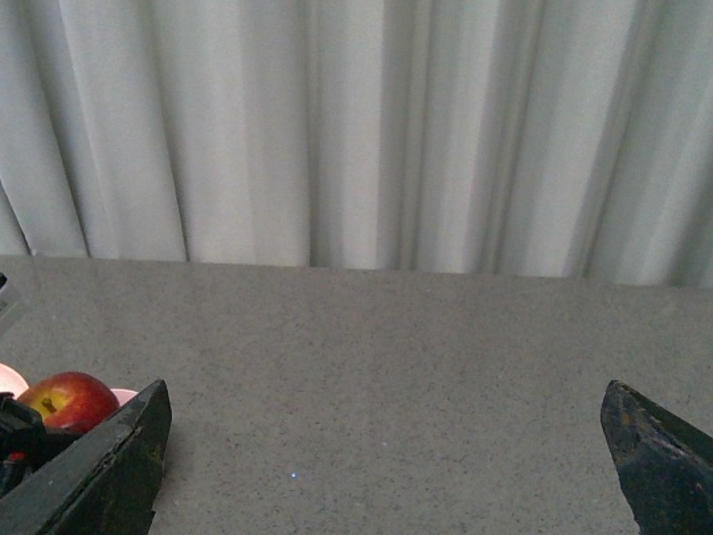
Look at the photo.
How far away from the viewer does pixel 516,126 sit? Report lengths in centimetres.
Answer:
~68.0 cm.
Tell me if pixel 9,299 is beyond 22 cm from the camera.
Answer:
Yes.
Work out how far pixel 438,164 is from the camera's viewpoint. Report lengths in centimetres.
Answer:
~69.3 cm.
